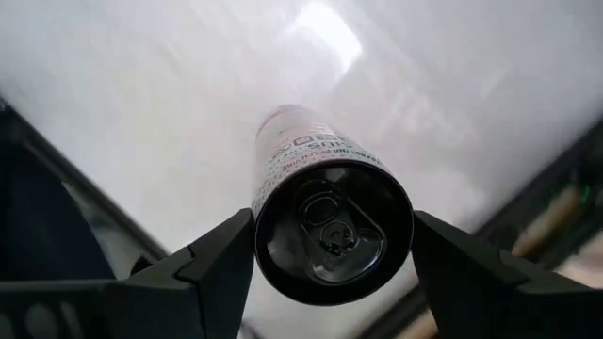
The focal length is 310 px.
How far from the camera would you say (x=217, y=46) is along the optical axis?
0.841ft

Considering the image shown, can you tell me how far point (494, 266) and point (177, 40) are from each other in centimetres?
27.4

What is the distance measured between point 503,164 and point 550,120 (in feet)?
0.173

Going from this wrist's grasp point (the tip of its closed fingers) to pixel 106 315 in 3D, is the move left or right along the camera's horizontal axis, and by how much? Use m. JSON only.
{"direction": "left", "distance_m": 0.035}

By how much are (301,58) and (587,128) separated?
0.832 feet

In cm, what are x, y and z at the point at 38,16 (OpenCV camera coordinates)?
(-22.2, -12.9, 25.3)

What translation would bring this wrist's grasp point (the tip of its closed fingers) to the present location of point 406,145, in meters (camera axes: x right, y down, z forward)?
(0.078, -0.041, 0.158)

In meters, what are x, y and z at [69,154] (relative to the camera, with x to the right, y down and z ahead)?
(-0.210, -0.014, 0.270)

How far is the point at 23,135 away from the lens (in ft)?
0.874

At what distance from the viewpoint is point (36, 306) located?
0.112 feet

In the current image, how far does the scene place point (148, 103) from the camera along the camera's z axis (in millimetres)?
264

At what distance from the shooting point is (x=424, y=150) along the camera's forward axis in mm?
267

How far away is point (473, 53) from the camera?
0.255 meters

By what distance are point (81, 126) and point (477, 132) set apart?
1.136ft

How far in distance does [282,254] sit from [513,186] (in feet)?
0.851

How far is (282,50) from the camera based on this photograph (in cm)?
25.6

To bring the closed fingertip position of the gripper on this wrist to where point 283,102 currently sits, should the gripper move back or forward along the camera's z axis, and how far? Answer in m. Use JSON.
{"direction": "forward", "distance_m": 0.153}

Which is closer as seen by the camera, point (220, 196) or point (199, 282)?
point (199, 282)

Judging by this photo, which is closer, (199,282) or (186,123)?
(199,282)

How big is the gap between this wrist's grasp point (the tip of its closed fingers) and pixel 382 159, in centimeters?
17.2

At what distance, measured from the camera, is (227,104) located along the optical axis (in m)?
0.263

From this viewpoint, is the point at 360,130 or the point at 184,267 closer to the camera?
the point at 184,267

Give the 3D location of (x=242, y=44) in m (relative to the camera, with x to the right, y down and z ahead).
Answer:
(-0.052, -0.106, 0.256)

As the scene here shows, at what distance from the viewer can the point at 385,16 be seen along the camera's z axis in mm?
251

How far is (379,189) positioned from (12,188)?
336 millimetres
